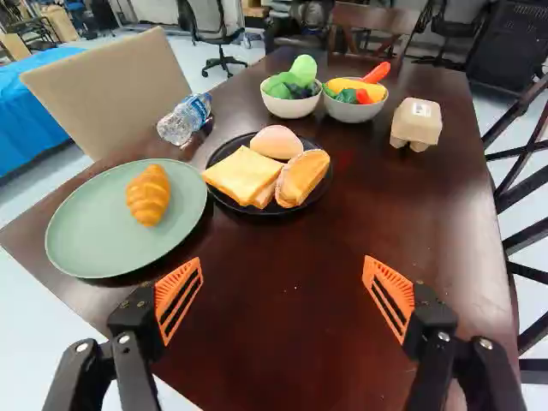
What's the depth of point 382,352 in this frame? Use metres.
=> The camera is 0.235 metres from point 382,352.
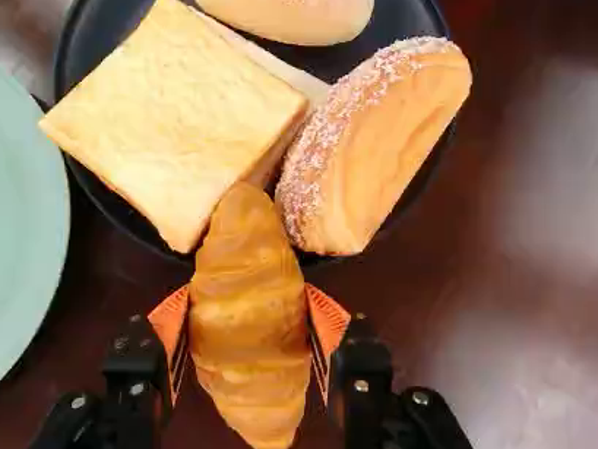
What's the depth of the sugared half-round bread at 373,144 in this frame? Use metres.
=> The camera is 0.180 metres from the sugared half-round bread at 373,144.
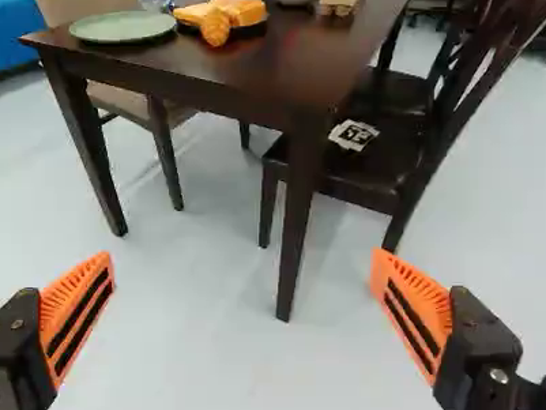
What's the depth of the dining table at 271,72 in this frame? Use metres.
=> The camera is 0.589 metres from the dining table at 271,72.
